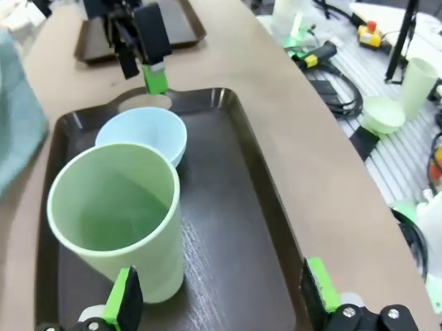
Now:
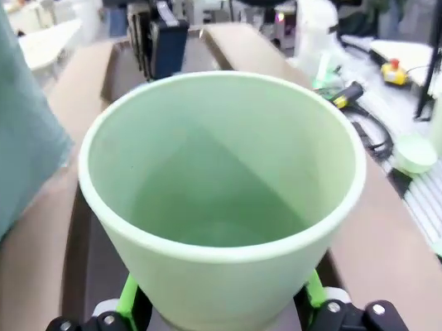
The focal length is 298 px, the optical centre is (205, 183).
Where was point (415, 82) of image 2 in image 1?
[390, 45]
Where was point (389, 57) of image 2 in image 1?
[367, 19]
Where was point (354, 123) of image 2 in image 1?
[325, 81]
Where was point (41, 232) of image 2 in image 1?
[19, 188]
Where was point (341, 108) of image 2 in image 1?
[312, 66]
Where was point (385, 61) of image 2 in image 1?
[362, 23]
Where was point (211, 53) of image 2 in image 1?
[184, 12]
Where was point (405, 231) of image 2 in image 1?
[361, 186]
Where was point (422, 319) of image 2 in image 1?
[373, 270]
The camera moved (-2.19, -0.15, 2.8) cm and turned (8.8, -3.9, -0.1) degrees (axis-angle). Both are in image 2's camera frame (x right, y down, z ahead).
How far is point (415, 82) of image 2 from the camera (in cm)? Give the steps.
Match in image 1: (390, 45)
Lens distortion: too large to triangulate
Depth by eye ~ 85.9 cm
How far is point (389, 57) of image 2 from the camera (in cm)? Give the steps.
Match in image 1: (367, 19)
Lens distortion: too large to triangulate
Depth by eye ~ 96.3 cm
